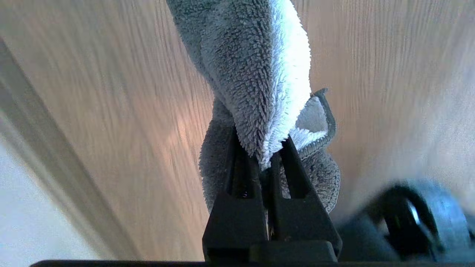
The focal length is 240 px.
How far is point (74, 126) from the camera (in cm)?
36.2
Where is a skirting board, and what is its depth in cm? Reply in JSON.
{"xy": [32, 132], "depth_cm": 32.2}
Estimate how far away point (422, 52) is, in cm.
33.9
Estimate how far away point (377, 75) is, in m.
0.357
